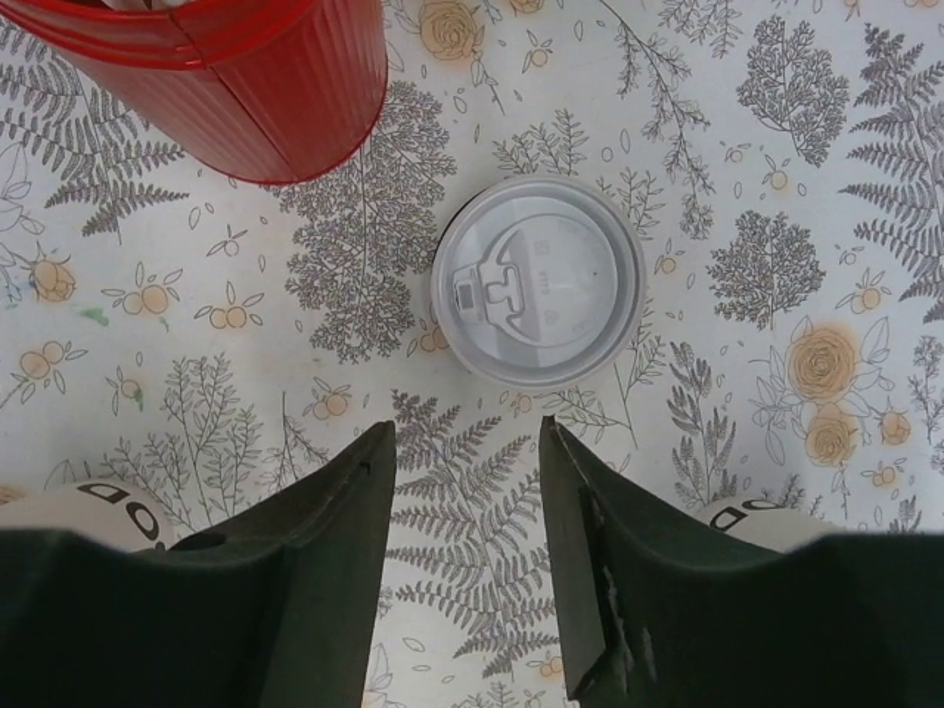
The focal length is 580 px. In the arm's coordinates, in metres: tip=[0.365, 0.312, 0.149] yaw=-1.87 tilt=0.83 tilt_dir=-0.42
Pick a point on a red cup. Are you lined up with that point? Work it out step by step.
Red cup: at (270, 87)
Spot straight below the gripper: (435, 385)
Gap right in the picture ≈ -0.053 m
Gap up in the picture ≈ 0.094 m
Picture right, in the arm's axes = (cos(yaw), sin(yaw)) = (cos(-1.87), sin(-1.87)) = (-0.295, -0.956)
Picture up, in the arm's axes = (-sin(yaw), cos(yaw)) = (0.956, -0.295)
Move = gap right × picture right + gap up × picture up = -0.053 × (-0.295, -0.956) + 0.094 × (0.956, -0.295) = (0.105, 0.023) m
Goal = tip + move = (0.365, 0.312) + (0.105, 0.023) = (0.470, 0.335) m
Length of the move = √(0.105² + 0.023²) = 0.107 m
Lined up (within 0.02 m)? 0.107 ≥ 0.02, so no
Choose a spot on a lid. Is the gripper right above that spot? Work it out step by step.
Lid: at (539, 272)
Spot straight below the gripper: (435, 385)
Gap right in the picture ≈ 0.044 m
Gap up in the picture ≈ 0.052 m
Picture right, in the arm's axes = (cos(yaw), sin(yaw)) = (cos(-1.87), sin(-1.87)) = (-0.295, -0.956)
Picture up, in the arm's axes = (-sin(yaw), cos(yaw)) = (0.956, -0.295)
Move = gap right × picture right + gap up × picture up = 0.044 × (-0.295, -0.956) + 0.052 × (0.956, -0.295) = (0.037, -0.057) m
Goal = tip + move = (0.365, 0.312) + (0.037, -0.057) = (0.402, 0.255) m
Length of the move = √(0.037² + (-0.057)²) = 0.068 m
Lined up (within 0.02 m)? 0.068 ≥ 0.02, so no
